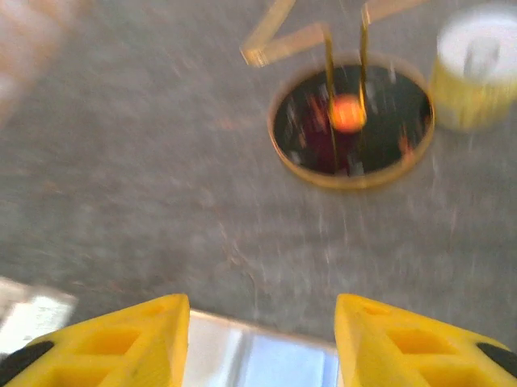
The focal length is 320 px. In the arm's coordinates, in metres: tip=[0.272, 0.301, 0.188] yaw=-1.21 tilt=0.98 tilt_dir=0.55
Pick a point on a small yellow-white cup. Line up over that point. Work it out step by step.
Small yellow-white cup: at (477, 68)
Spot straight below the gripper: (324, 340)
Gap right in the picture ≈ 0.145 m
Gap up in the picture ≈ 0.189 m
Picture right, in the arm's axes = (cos(yaw), sin(yaw)) = (cos(-1.21), sin(-1.21)) = (0.353, -0.936)
Picture up, in the arm's axes = (-sin(yaw), cos(yaw)) = (0.936, 0.353)
Move = gap right * picture right + gap up * picture up = 0.145 * (0.353, -0.936) + 0.189 * (0.936, 0.353) = (0.228, -0.069) m
New position = tip + move = (0.272, 0.301) + (0.228, -0.069) = (0.500, 0.232) m
Distance to move = sqrt(0.228^2 + (-0.069)^2) = 0.238 m
Already lined up (within 0.02 m)? 0.238 >= 0.02, so no
